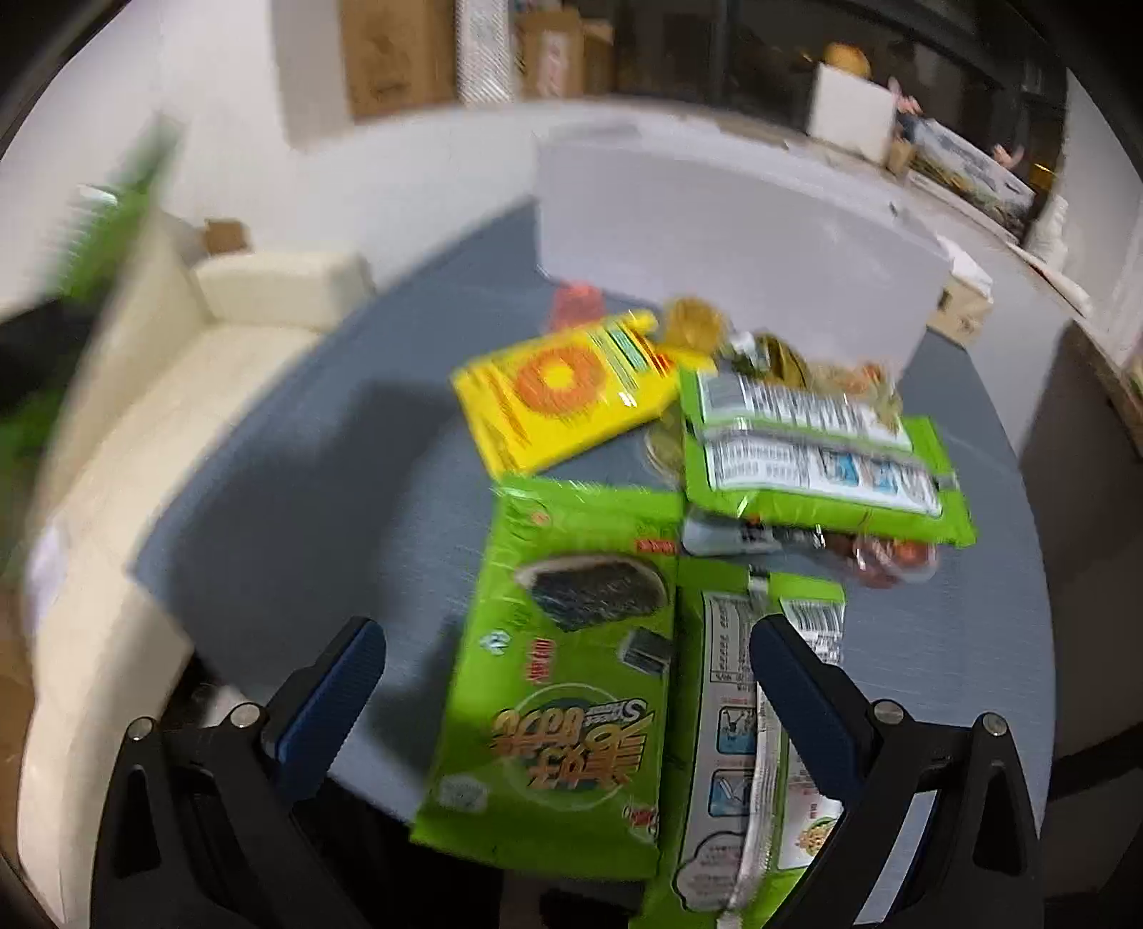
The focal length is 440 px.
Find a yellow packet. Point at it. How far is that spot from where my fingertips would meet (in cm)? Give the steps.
Where the fingertips would meet: at (567, 615), depth: about 12.9 cm
Yellow packet: at (537, 401), depth: about 21.7 cm
Forward = object depth - fingertip depth = 21.7 - 12.9 = 8.8 cm
Right of the fingertips: about -1.4 cm
Down from the fingertips: about -8.3 cm
Total distance = sqrt(forward^2 + right^2 + down^2) = sqrt(8.8^2 + (-1.4)^2 + (-8.3)^2) = 12.2 cm
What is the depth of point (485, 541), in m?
0.183
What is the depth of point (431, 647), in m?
0.155
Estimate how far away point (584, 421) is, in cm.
21.0
